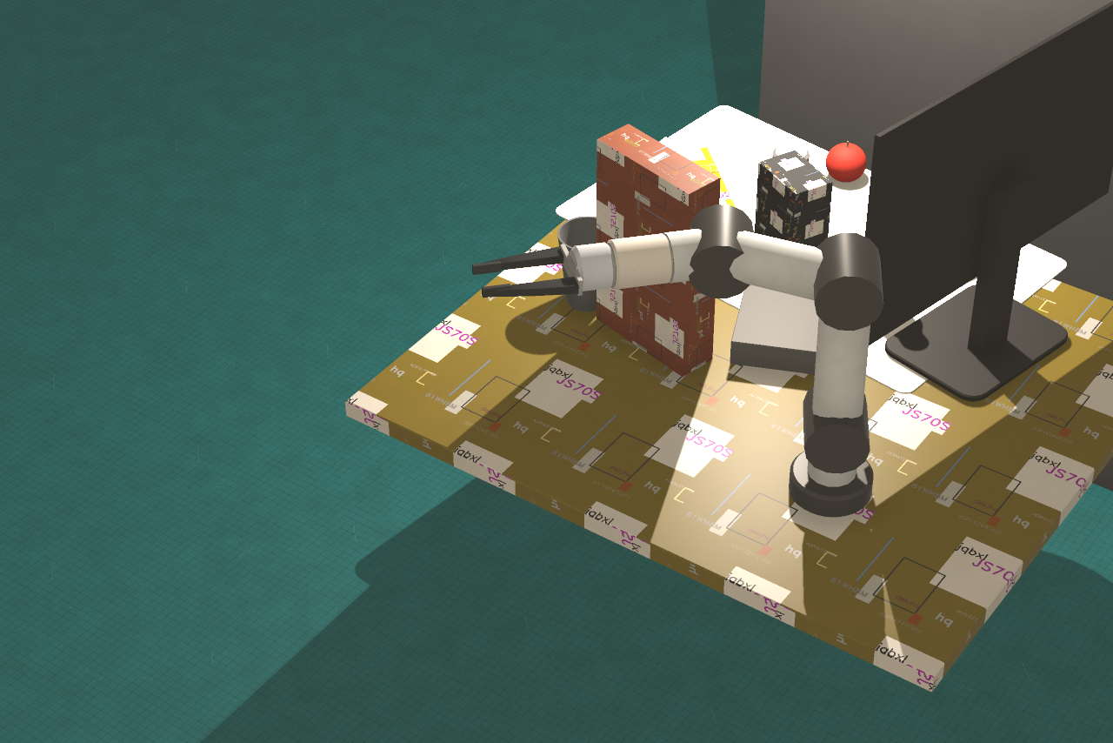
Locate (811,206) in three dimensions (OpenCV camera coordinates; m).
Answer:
(0.359, -0.232, 3.089)

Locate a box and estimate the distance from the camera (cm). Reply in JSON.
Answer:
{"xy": [792, 200], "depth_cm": 307.2}

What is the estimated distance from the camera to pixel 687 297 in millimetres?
2914

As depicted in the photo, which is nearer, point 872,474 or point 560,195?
point 872,474

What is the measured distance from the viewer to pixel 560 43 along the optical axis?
16.058 ft

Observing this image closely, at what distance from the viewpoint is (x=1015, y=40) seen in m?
3.37

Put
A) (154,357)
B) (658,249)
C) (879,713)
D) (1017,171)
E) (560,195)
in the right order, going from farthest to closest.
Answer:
(560,195) > (154,357) > (879,713) > (1017,171) > (658,249)

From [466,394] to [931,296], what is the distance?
2.079ft

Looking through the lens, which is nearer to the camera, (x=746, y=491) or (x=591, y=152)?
(x=746, y=491)

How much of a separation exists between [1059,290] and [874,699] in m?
0.70

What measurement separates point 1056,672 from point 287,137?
203.9 cm

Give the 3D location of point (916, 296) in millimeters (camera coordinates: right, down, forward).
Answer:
(467, -98, 2857)

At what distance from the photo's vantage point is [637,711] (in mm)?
3352

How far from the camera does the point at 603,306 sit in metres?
3.07

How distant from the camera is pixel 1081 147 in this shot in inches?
117.26

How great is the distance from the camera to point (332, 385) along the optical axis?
13.019ft

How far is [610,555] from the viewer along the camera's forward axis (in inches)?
142.46

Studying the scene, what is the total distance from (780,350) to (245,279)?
5.050ft
